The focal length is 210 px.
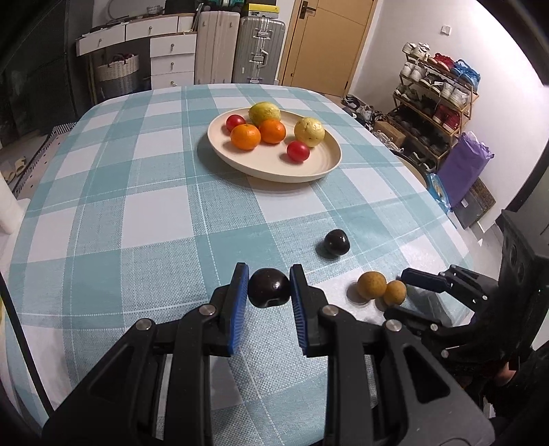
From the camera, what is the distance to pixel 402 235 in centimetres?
29.0

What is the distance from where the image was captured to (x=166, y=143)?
0.330 meters

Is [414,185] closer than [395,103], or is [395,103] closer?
[414,185]

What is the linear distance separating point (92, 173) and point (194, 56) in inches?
66.66

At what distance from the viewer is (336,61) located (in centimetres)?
212.7

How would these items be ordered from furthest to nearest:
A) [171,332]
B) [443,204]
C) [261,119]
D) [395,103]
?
[395,103], [443,204], [261,119], [171,332]

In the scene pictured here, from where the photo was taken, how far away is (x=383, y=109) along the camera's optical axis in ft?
6.924

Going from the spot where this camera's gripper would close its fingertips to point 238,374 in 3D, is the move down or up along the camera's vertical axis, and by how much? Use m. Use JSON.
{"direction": "down", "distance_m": 0.104}

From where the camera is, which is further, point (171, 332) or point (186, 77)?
point (186, 77)

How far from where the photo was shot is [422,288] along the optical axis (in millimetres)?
202

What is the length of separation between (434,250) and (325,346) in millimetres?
346

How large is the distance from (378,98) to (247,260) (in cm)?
284.8

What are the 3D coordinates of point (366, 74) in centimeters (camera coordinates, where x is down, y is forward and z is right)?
(-192.0, 216.6, 132.9)

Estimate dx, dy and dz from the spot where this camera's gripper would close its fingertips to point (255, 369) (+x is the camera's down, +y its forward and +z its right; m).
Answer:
(0.101, 0.019, -0.012)

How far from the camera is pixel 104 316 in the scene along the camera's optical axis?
0.472 feet

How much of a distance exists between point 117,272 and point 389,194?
1.436 ft

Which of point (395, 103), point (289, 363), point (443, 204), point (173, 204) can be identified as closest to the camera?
point (289, 363)

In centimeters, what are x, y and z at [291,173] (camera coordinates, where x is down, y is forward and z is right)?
(-6.5, 32.0, 3.4)

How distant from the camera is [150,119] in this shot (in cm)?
38.1

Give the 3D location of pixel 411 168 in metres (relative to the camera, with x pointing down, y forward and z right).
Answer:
(-0.248, 0.915, 0.753)

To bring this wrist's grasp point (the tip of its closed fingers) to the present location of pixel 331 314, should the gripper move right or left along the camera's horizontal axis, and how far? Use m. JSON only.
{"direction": "right", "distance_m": 0.025}

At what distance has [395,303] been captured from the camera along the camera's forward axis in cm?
19.2

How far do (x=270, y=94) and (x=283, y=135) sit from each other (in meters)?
0.313

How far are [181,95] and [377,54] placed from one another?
9.142 ft

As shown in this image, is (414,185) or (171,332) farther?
(414,185)

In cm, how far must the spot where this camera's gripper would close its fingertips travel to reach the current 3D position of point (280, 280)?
1.6

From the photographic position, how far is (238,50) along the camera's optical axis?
4.479 ft
